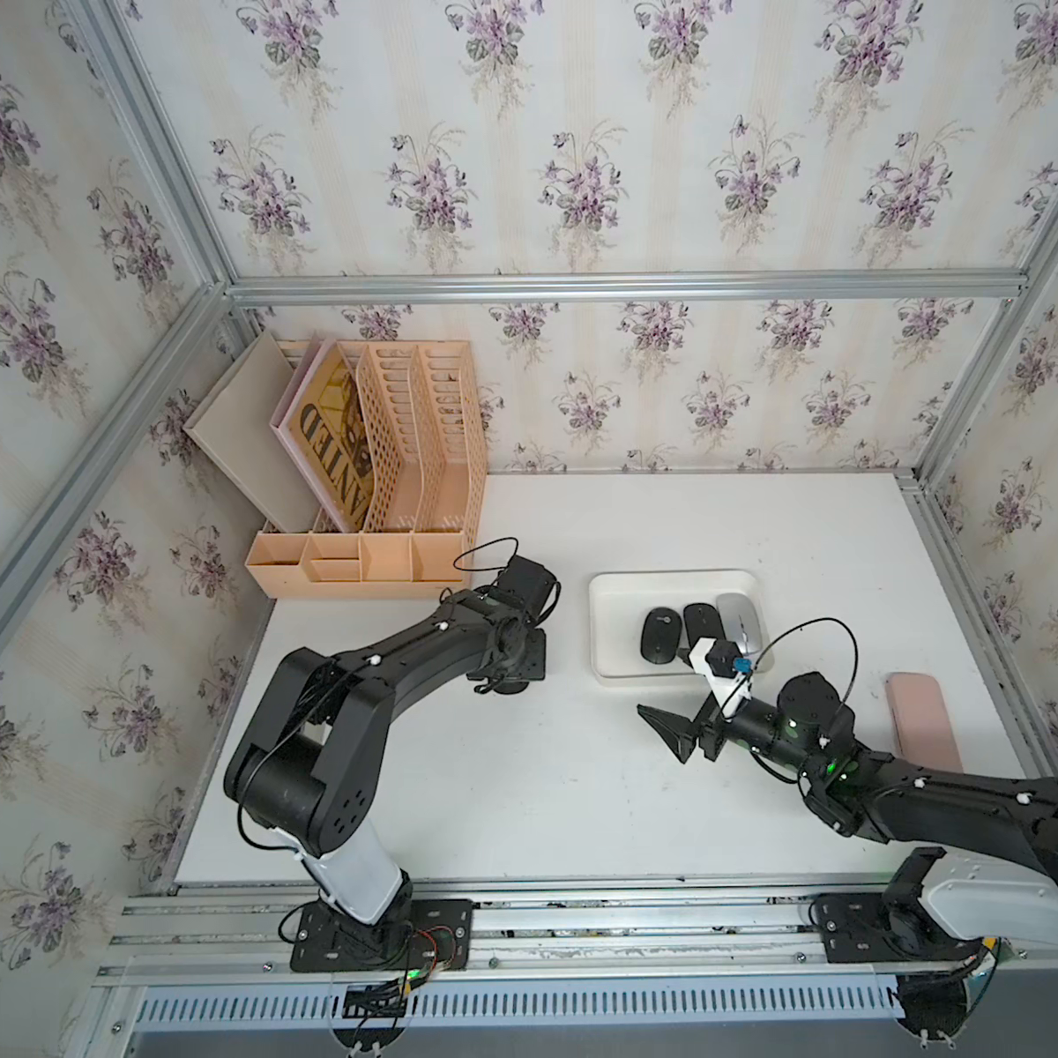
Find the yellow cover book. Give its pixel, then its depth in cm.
(325, 426), 96.6 cm
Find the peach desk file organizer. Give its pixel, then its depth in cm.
(361, 466), 106.6 cm
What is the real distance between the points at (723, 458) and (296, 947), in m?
0.99
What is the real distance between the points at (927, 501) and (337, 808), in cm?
118.1
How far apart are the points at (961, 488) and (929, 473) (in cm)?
7.7
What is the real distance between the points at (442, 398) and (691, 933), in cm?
90.0
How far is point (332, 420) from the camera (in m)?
0.99
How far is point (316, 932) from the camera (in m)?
0.74
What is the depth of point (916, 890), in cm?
64.6
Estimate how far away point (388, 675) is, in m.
0.51
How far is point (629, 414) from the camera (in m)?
1.18
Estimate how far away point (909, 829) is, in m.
0.58
